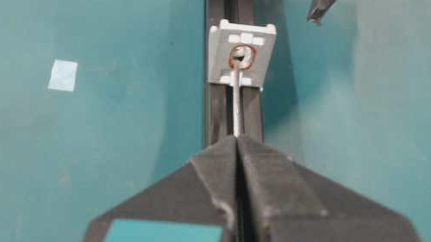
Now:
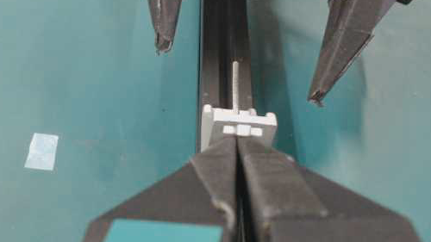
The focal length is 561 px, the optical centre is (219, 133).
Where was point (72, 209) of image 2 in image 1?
[91, 125]
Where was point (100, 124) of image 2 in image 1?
[114, 54]
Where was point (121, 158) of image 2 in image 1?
[134, 84]
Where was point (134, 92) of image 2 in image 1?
[145, 28]
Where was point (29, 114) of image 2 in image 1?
[50, 44]
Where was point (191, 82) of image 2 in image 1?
[197, 20]
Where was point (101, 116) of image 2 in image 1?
[115, 48]
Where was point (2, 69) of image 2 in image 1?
[23, 4]
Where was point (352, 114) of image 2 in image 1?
[345, 53]
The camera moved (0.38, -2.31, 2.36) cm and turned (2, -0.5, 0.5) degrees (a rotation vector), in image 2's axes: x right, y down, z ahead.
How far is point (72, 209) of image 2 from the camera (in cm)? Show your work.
In image 1: (91, 125)
Lens distortion: small
Corrected for the turn = (91, 125) rotated by (-2, 0.5, -0.5) degrees = (96, 146)
Disparity in y = 146 − 209 = -63 px
Pixels from centre = 146 − 133 = 13 px
Depth = (focal length × move down − pixels from centre × move ahead) / disparity = (561 × (-2.31) − 13 × 2.36) / (-63) = (-1295.91 − 30.68) / (-63) = -1326.59 / (-63) = 21.1 cm
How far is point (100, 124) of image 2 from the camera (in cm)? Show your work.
In image 1: (114, 54)
Lens distortion: small
Corrected for the turn = (114, 54) rotated by (-2, 0.5, -0.5) degrees = (119, 75)
Disparity in y = 75 − 124 = -49 px
Pixels from centre = 75 − 133 = -58 px
Depth = (focal length × move down − pixels from centre × move ahead) / disparity = (561 × (-2.31) − (-58) × 2.36) / (-49) = (-1295.91 − (-136.88)) / (-49) = -1159.03 / (-49) = 23.7 cm
